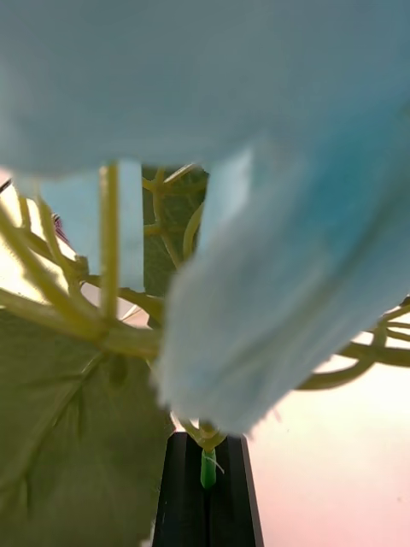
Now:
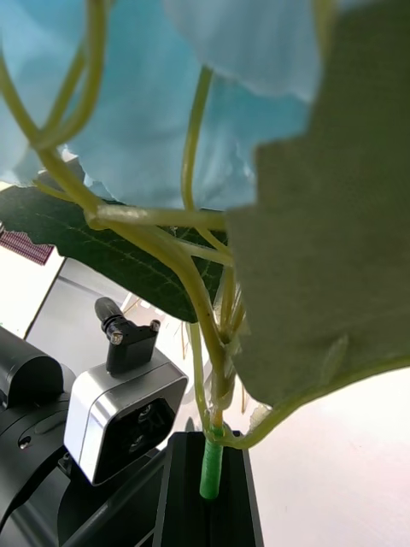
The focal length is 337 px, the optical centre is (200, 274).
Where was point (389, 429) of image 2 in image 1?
[340, 494]
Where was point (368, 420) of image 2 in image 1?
[323, 479]
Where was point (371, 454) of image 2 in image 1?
[316, 516]
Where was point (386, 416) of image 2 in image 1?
[341, 480]
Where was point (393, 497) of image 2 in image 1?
out of view
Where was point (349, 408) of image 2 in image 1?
[308, 461]
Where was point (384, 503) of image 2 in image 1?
out of view
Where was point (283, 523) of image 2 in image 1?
out of view
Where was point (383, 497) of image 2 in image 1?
out of view
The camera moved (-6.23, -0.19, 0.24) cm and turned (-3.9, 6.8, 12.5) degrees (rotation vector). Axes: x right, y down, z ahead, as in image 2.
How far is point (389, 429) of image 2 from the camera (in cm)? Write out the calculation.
Match in image 1: (340, 494)
Lens distortion: small
Without the rotation = (340, 494) rotated by (3.9, -6.8, -12.5) degrees = (329, 426)
Shift in x = 329 - 389 = -60 px
Pixels from centre = 329 - 200 = 129 px
Depth = (focal length * move right - pixels from centre * move ahead) / shift = (337 * (-6.23) - 129 * 0.24) / (-60) = (-2099.51 - 30.96) / (-60) = -2130.47 / (-60) = 35.5 cm
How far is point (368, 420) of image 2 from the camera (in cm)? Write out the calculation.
Match in image 1: (323, 479)
Lens distortion: small
Without the rotation = (323, 479) rotated by (3.9, -6.8, -12.5) degrees = (312, 417)
Shift in x = 312 - 368 = -56 px
Pixels from centre = 312 - 200 = 112 px
Depth = (focal length * move right - pixels from centre * move ahead) / shift = (337 * (-6.23) - 112 * 0.24) / (-56) = (-2099.51 - 26.88) / (-56) = -2126.39 / (-56) = 38.0 cm
